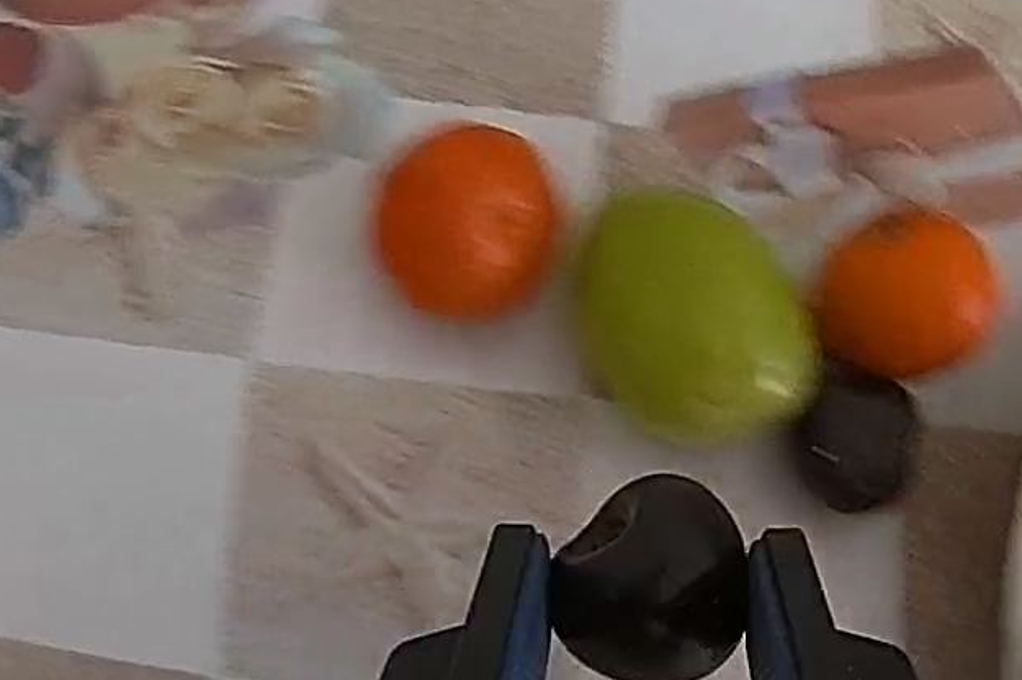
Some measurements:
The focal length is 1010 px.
The depth of the dark round fruit at (859,433) is 18.3 centimetres.
The image puts the green fruit at (695,329) at a depth of 17.0 centimetres.
Measured across, the green fruit at (695,329) comes to 3.8 centimetres.
